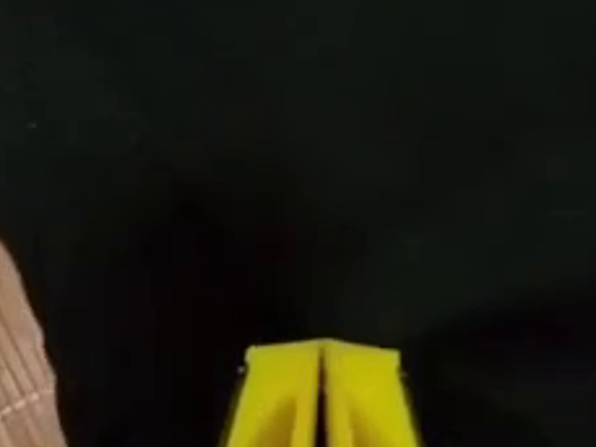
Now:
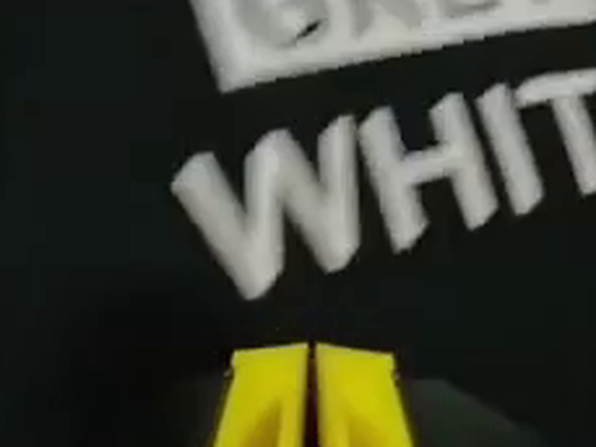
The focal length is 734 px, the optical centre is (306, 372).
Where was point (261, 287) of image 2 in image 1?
out of view
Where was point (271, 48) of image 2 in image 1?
out of view
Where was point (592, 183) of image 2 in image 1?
out of view
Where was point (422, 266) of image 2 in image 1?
out of view
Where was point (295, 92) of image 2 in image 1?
out of view
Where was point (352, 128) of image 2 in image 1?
out of view
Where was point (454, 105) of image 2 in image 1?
out of view
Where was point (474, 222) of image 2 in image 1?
out of view
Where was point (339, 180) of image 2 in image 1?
out of view
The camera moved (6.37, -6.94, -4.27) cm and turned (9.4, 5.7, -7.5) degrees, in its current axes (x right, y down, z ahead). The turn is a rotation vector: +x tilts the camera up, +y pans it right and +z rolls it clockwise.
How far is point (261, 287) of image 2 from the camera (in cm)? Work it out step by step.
Match in image 1: out of view, so can't triangulate
Estimated depth ≈ 24.1 cm
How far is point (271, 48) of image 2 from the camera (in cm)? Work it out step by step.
Match in image 1: out of view, so can't triangulate
Estimated depth ≈ 24.0 cm
